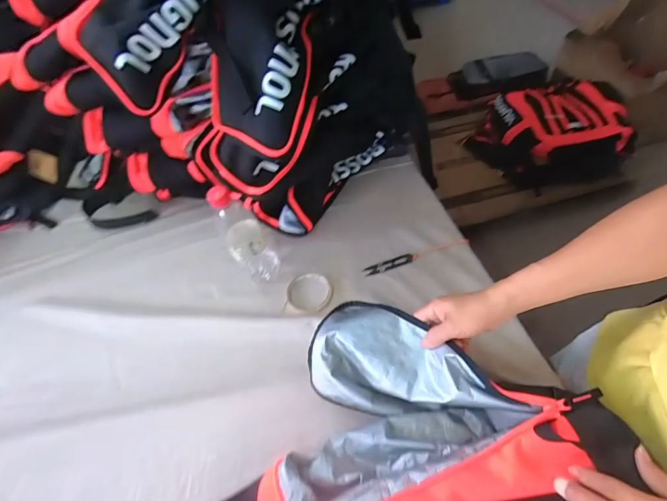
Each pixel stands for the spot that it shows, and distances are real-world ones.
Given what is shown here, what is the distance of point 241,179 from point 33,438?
50.7cm

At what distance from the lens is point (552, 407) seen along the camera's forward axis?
1.401ft

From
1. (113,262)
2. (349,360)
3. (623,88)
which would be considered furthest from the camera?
(623,88)

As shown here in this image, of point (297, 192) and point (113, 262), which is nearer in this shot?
point (297, 192)

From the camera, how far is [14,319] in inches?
30.65

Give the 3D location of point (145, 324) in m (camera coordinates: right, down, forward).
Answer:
(-0.339, 0.136, 0.735)

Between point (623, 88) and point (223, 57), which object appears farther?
point (623, 88)

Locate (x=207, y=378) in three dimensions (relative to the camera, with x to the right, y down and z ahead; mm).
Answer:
(-199, 208, 637)

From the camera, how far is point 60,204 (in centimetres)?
94.7

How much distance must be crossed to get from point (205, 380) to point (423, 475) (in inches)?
14.62

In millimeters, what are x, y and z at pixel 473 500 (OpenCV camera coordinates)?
(161, 285, 411)

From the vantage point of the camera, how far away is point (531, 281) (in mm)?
451

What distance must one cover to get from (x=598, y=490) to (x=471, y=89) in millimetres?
1898

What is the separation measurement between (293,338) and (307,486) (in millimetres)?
229

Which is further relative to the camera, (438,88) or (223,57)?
(438,88)

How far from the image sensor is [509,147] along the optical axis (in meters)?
1.504

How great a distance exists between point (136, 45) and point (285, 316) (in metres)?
0.465

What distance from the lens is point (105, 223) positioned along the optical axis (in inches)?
34.83

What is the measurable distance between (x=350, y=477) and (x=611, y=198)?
1.572m

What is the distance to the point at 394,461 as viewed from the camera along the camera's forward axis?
1.625 feet

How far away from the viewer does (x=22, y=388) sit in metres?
0.706

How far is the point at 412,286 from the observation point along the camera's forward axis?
68.6 cm

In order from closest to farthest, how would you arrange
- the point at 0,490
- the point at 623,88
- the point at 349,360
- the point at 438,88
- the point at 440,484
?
the point at 440,484 → the point at 349,360 → the point at 0,490 → the point at 623,88 → the point at 438,88
